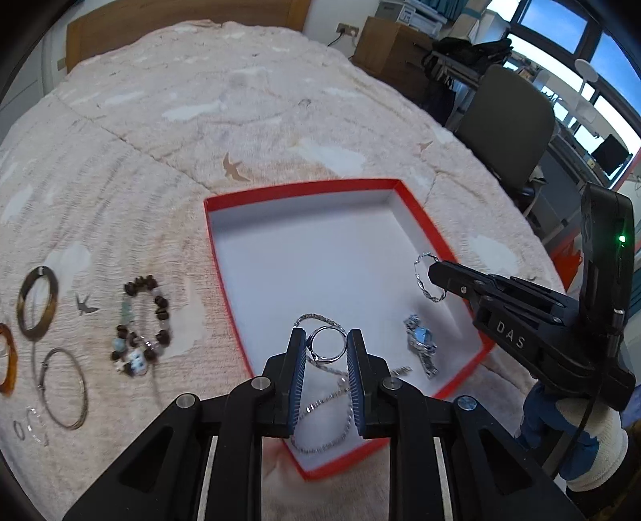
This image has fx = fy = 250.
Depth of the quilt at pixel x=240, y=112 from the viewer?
About 33.1 centimeters

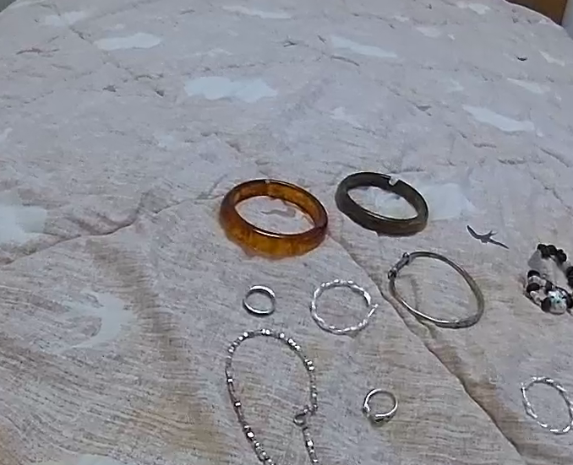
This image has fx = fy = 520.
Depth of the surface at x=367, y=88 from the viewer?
About 65.3 centimeters

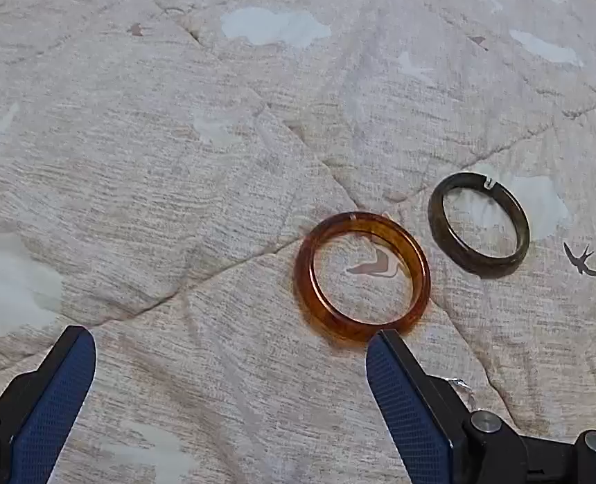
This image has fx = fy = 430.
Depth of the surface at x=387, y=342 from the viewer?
About 11.1 centimeters

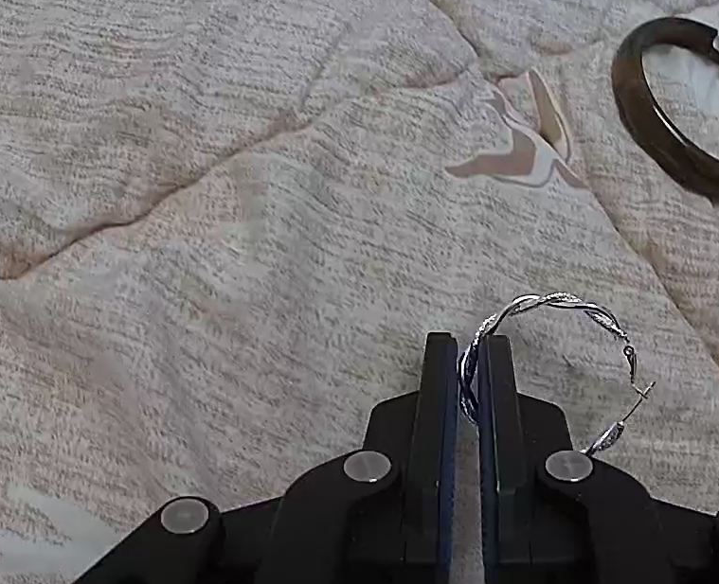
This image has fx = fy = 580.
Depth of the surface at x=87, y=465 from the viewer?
About 12.2 centimeters

